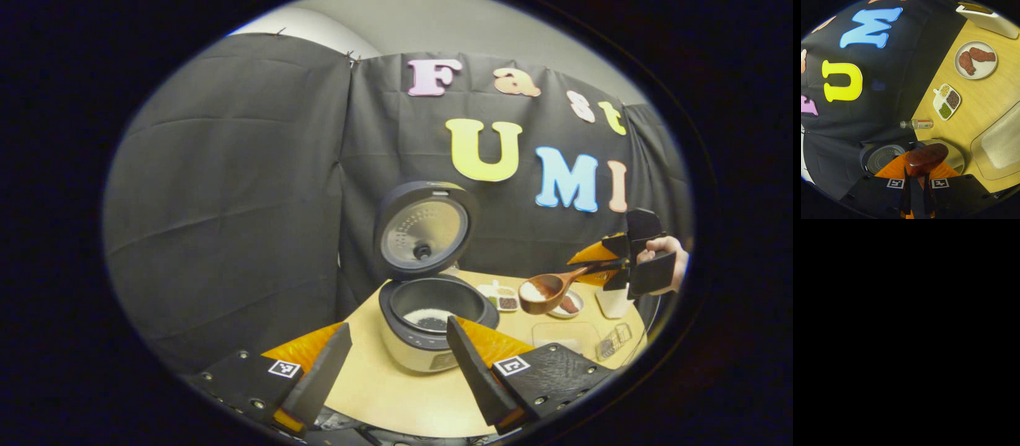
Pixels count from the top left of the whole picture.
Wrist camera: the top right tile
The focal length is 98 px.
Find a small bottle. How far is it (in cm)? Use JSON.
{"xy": [918, 124], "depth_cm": 52.9}
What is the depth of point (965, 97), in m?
0.379
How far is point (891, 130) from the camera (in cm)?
85.3
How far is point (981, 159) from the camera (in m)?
0.254
